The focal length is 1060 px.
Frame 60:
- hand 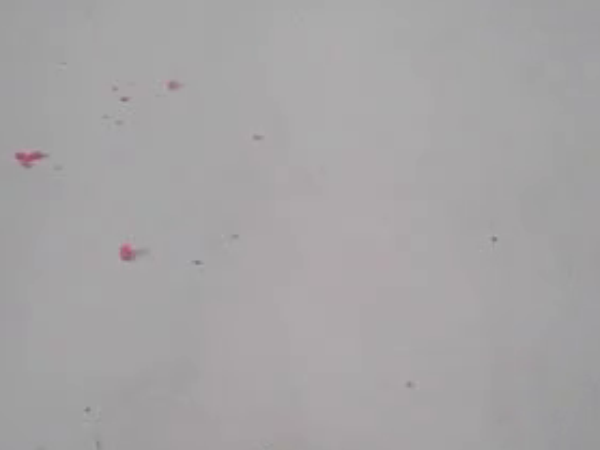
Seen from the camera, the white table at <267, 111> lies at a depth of 14.8 inches.
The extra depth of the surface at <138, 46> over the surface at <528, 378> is 4.7 inches.
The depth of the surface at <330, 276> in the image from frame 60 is 12.4 inches.
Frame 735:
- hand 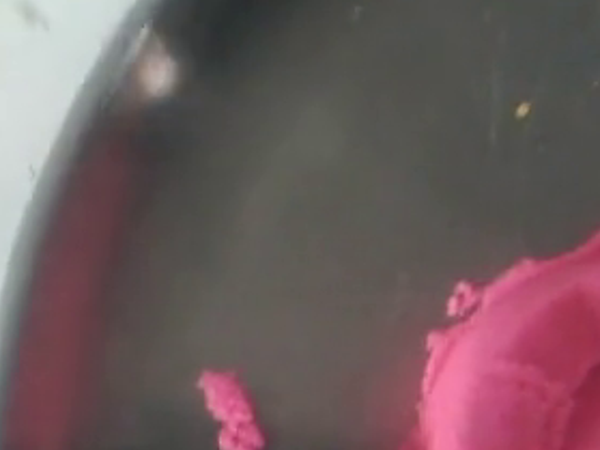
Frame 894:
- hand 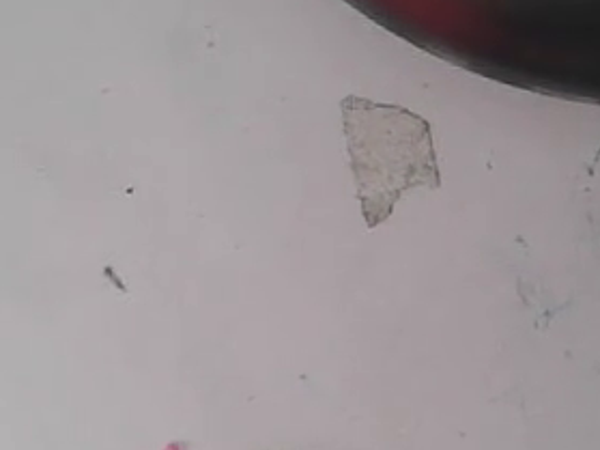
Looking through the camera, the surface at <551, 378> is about 10.4 inches away.
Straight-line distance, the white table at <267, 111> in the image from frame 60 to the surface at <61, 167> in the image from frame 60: 2.9 inches.
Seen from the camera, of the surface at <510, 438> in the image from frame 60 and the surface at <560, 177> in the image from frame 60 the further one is the surface at <560, 177> in the image from frame 60.
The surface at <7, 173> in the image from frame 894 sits 10.0 inches from the camera.
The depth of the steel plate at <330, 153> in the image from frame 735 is 6.9 inches.
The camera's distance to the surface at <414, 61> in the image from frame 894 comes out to 10.2 inches.
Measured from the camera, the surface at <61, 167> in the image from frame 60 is 14.1 inches away.
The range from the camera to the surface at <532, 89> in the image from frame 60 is 14.9 inches.
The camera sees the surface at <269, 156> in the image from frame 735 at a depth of 6.8 inches.
